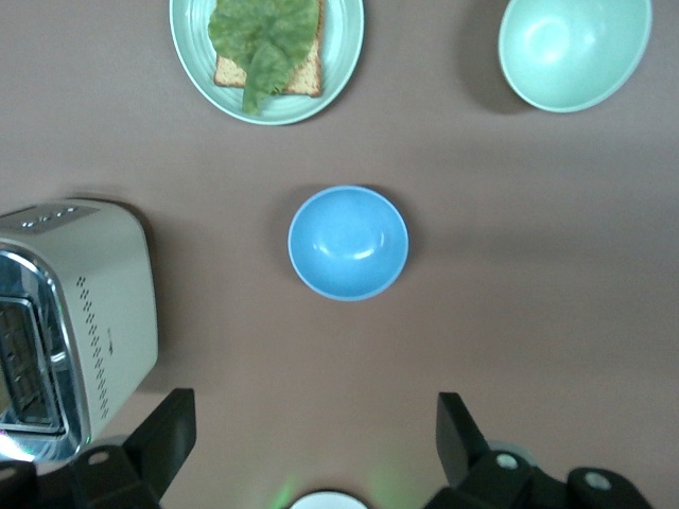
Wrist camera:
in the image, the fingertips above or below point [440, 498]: Above
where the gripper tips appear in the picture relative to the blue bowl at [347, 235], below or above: Below
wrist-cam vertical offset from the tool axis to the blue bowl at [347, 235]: Up by 60 mm
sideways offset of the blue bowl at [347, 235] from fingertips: Right by 15 mm
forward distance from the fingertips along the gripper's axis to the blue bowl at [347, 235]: 343 mm
